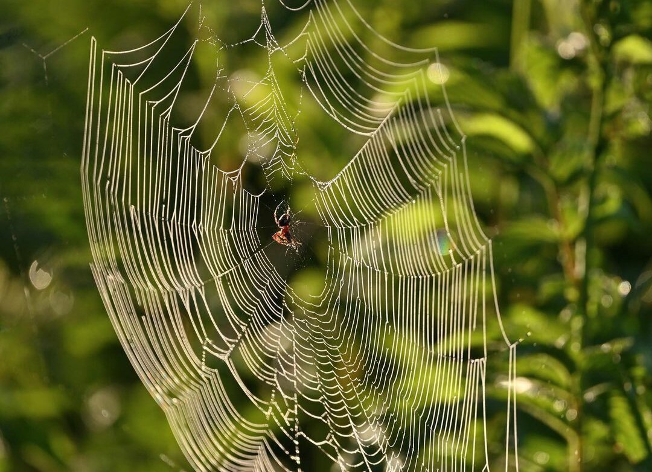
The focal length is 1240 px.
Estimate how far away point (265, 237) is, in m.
0.547
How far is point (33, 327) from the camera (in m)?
0.562
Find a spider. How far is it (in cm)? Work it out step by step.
Pixel: (284, 229)
Edges: (278, 204), (288, 247)
Apparent size = √((288 − 278)² + (247 − 204)²) = 44 px
Actual size ≈ 1.9 cm
Depth = focal length × actual size ÷ apparent size = 1240 × 1.9 ÷ 44 = 53.5 cm
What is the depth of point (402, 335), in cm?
46.9
